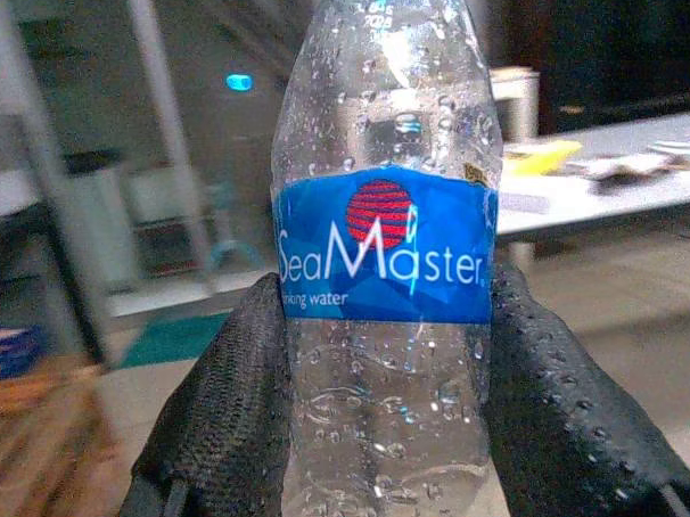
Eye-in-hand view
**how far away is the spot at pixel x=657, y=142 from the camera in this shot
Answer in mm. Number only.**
1015

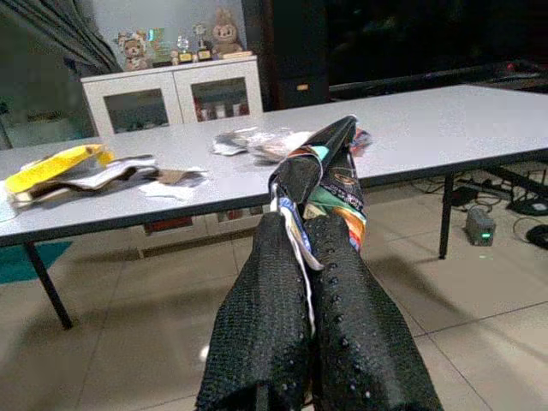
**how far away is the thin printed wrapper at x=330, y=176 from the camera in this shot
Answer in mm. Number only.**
141

